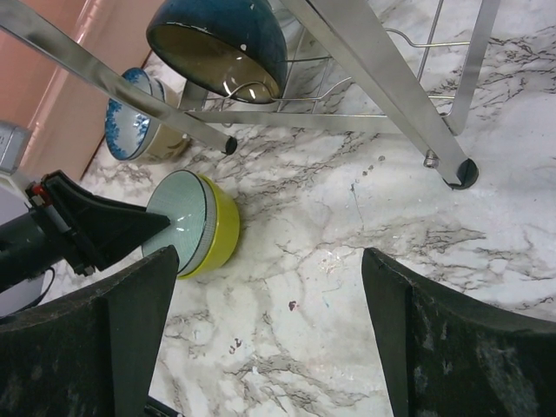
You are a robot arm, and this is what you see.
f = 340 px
Query: What depth does the camera see the surface at 524,274 at in millimeters? No need to be exact. Just the number.
Result: 215
Query: Distance to the surface at 481,235 exceeds distance to the surface at 25,367 by how much in millimeters? No need to be exact. Just the number.
Result: 171
Query: Give the range difference of the surface at 232,234 relative to the surface at 510,61. (Unit: millimeters) No need to be exact. Just the number.
Result: 95
Query: Answer this for the image: the surface at 46,104 closer to the camera than the surface at 513,160? Yes or no?
Result: no
Query: What is the true 3D distance from the surface at 232,234 to the surface at 25,367 in millimeters? No need to be exact. Just the number.
Result: 276
Query: What distance separates the surface at 481,235 from the surface at 513,160 in millimeters? No need to be exact. Just the number.
Result: 56
Query: What distance is there between the surface at 510,61 and the surface at 46,104 in millimeters? No need to be exact. Just the number.
Result: 639
